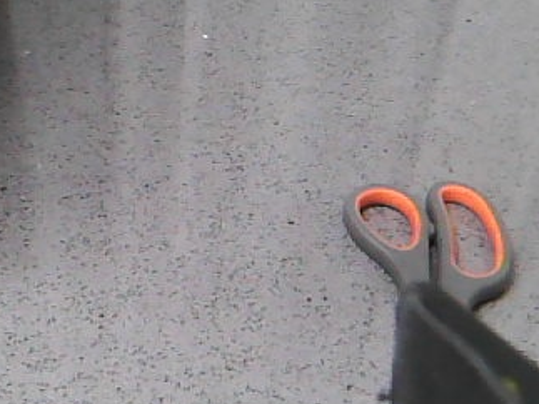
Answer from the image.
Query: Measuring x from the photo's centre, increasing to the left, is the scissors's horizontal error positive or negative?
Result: Negative
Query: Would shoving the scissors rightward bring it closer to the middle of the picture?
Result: No
